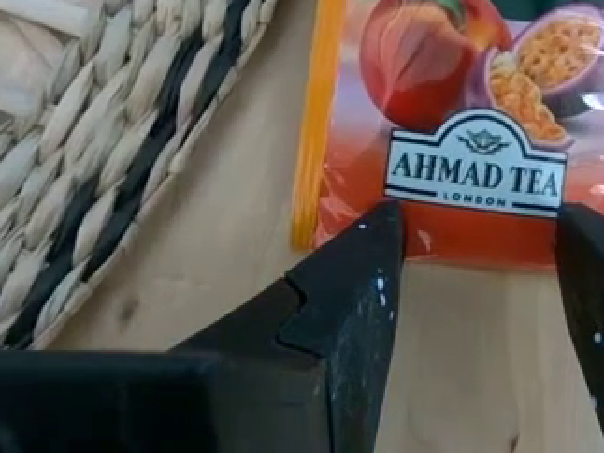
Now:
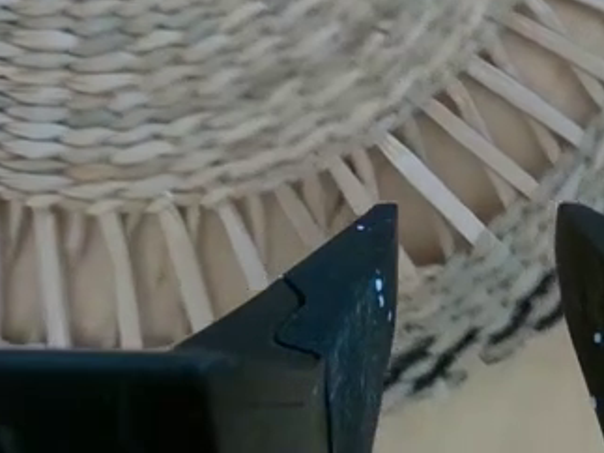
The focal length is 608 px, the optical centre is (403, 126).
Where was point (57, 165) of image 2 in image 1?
out of view
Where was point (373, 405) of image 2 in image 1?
on the gripper
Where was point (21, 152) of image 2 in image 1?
out of view
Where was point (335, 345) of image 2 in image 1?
on the gripper
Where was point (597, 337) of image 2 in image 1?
on the gripper
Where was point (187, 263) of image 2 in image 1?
out of view
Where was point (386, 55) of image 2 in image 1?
out of view
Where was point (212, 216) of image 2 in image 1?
out of view
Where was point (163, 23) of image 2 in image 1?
out of view
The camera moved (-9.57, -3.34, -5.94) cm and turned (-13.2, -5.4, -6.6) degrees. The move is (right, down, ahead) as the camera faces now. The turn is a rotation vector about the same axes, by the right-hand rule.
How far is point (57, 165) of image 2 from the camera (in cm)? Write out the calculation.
Same point in image 1: out of view, so can't triangulate
Depth ≈ 14.0 cm
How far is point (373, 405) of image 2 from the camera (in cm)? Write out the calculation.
Same point in image 1: it moves with the camera, so can't triangulate
Depth ≈ 8.9 cm
